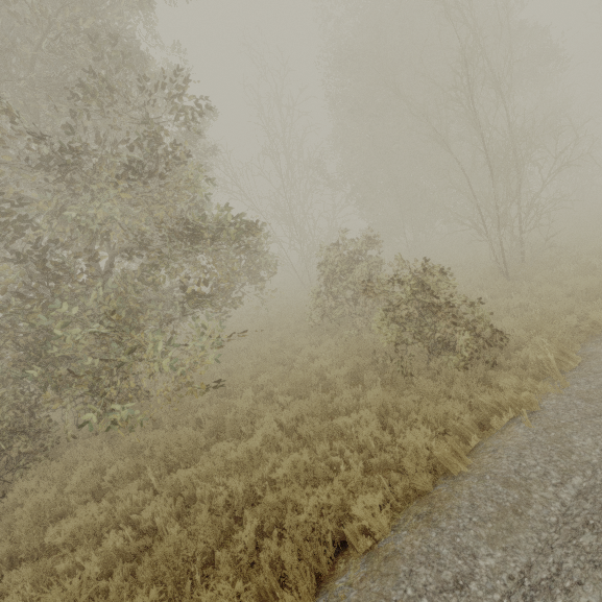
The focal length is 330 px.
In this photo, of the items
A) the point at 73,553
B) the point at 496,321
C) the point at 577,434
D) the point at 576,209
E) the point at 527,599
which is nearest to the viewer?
the point at 527,599

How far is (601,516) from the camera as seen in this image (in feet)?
9.73

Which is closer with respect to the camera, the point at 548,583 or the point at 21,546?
the point at 548,583

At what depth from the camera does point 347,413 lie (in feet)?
21.8

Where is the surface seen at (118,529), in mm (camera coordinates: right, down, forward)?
(-2856, 3580, 5185)

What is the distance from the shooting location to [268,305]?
1745 cm

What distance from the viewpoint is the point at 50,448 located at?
8.48 metres

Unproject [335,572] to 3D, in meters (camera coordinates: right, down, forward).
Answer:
(0.39, 3.05, 3.71)

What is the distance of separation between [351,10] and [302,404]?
24.8 meters

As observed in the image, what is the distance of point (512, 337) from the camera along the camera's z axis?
7.69 meters

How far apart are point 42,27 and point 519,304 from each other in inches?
515

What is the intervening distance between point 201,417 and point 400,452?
14.9 ft

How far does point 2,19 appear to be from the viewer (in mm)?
7979

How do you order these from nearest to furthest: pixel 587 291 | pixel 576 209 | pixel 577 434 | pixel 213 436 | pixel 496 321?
1. pixel 577 434
2. pixel 213 436
3. pixel 496 321
4. pixel 587 291
5. pixel 576 209

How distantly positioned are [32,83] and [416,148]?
56.9 ft

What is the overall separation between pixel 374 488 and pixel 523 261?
11.5 metres

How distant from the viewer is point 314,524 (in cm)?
419

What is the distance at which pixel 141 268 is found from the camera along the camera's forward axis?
25.7 ft

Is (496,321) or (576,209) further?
(576,209)

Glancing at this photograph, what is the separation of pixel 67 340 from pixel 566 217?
85.2 feet

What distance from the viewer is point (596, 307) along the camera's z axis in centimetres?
750

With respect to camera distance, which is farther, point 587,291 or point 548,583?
point 587,291

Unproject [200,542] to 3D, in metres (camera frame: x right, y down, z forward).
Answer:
(-1.26, 3.04, 4.17)
